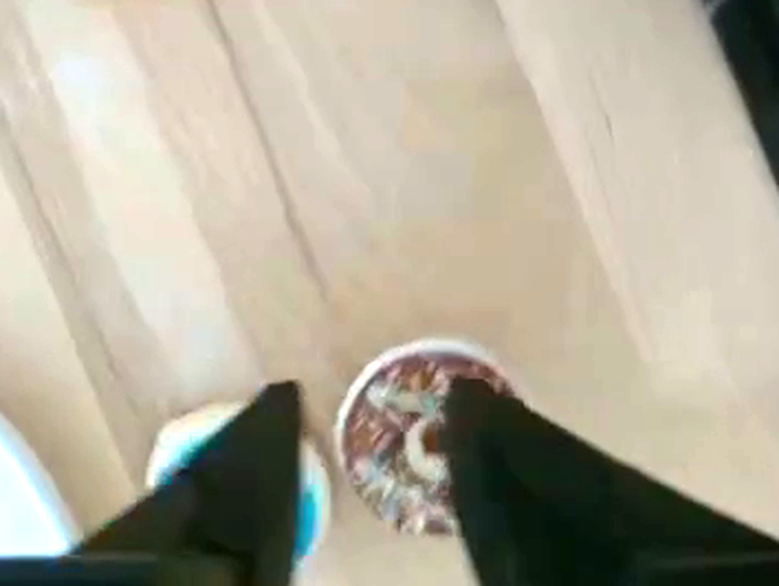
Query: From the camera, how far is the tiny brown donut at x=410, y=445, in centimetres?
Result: Depth: 17.4 cm.
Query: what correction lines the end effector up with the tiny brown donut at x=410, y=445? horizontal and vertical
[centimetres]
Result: Move the gripper 1.6 cm right and 4.4 cm down.
